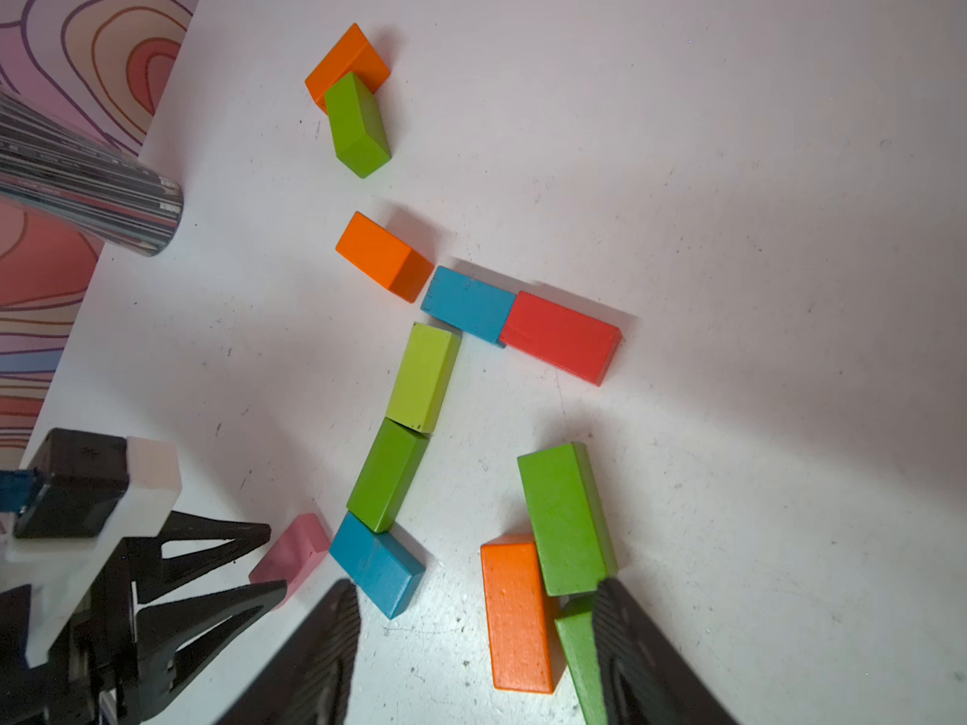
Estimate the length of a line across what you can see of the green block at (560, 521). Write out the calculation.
Real size ≈ 3.3 cm
Edge pixels: (533, 528), (602, 512)
Size in the image = √((602 − 533)² + (528 − 512)²) = 71 px
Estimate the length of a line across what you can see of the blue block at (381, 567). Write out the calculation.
Real size ≈ 6.2 cm
Edge pixels: (340, 526), (411, 597)
Size in the image = √((411 − 340)² + (597 − 526)²) = 100 px
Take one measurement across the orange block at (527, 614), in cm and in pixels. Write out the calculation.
Real size ≈ 3.3 cm
Edge pixels: (487, 618), (555, 612)
Size in the image = √((555 − 487)² + (618 − 612)²) = 68 px
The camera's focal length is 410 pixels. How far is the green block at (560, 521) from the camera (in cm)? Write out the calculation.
Depth = focal length × real size / size in the image = 410 × 3.3 / 71 = 19.1 cm
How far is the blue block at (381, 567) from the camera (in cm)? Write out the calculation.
Depth = focal length × real size / size in the image = 410 × 6.2 / 100 = 25.4 cm
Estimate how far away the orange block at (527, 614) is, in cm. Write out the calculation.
Depth = focal length × real size / size in the image = 410 × 3.3 / 68 = 19.9 cm
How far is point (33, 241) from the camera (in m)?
0.491
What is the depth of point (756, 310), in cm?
19.7
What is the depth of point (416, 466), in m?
0.260
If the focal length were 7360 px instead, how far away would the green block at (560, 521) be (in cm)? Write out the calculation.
Depth = focal length × real size / size in the image = 7360 × 3.3 / 71 = 342.1 cm
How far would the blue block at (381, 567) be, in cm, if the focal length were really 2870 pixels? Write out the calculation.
Depth = focal length × real size / size in the image = 2870 × 6.2 / 100 = 177.9 cm
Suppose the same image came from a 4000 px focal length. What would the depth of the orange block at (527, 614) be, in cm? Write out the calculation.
Depth = focal length × real size / size in the image = 4000 × 3.3 / 68 = 194.1 cm
